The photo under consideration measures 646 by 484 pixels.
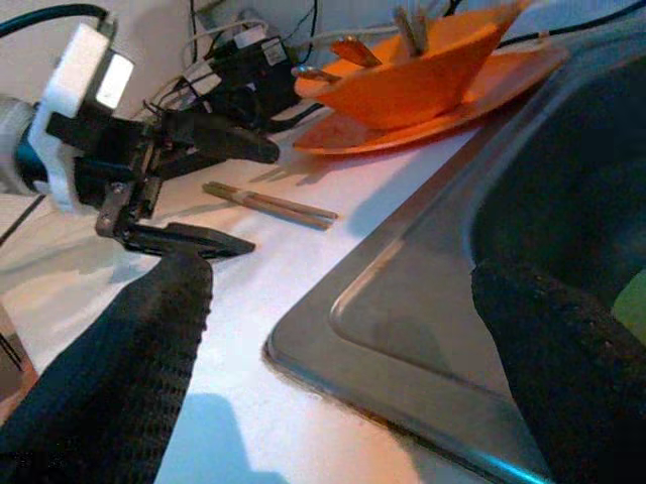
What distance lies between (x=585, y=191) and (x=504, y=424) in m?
0.284

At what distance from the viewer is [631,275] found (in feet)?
1.133

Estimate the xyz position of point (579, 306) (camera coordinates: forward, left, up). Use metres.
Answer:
(0.071, -0.045, -0.012)

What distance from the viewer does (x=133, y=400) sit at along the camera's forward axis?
0.208 feet

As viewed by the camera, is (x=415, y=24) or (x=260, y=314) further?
(x=415, y=24)

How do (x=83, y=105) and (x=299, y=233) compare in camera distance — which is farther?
(x=299, y=233)

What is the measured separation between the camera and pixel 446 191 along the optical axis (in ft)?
0.764

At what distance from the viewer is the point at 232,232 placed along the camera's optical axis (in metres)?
0.301

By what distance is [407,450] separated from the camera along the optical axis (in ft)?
0.378

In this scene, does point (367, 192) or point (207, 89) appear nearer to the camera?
point (367, 192)

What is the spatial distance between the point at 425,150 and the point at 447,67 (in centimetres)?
5.9

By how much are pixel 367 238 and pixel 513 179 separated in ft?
0.344

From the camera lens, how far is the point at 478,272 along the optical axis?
9.7 centimetres

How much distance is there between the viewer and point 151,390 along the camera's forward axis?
6.9cm

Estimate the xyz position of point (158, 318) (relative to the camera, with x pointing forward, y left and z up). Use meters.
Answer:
(0.071, 0.028, -0.014)

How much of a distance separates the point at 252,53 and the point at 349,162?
406 millimetres

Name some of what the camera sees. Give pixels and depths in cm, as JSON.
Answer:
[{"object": "chopsticks", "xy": [271, 205], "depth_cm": 31.1}]

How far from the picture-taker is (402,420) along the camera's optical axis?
0.122 meters
